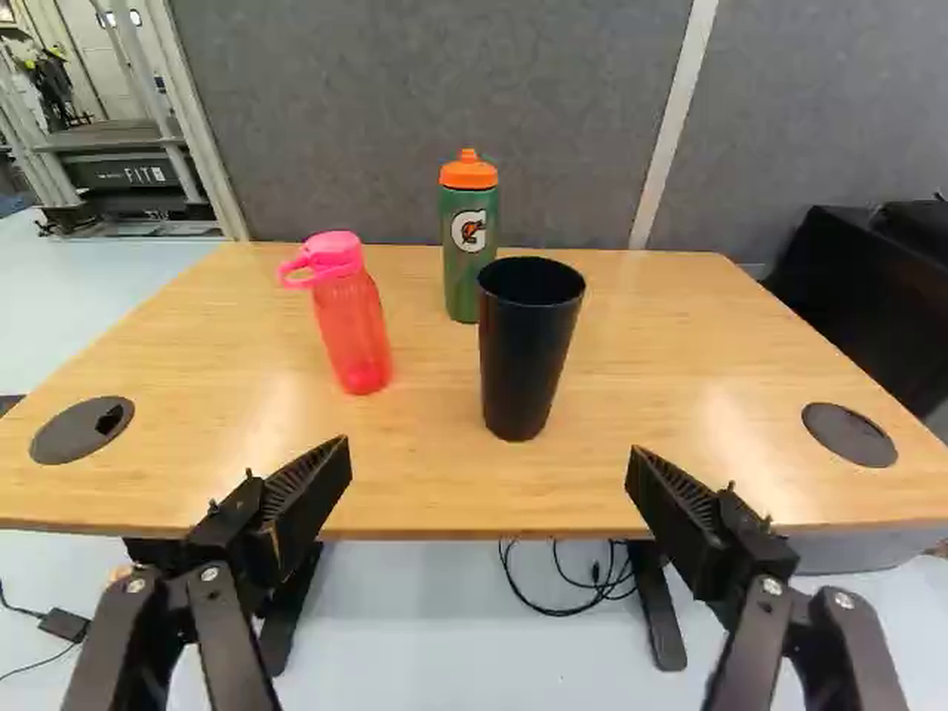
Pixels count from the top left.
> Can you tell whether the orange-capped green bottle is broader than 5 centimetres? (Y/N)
Y
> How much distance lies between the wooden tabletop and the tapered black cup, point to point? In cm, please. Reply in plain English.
About 43.5 centimetres, straight-line.
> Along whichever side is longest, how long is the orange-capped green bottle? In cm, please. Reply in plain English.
It measures roughly 22.4 centimetres.
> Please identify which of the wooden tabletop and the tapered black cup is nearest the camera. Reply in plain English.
The tapered black cup is the nearer one.
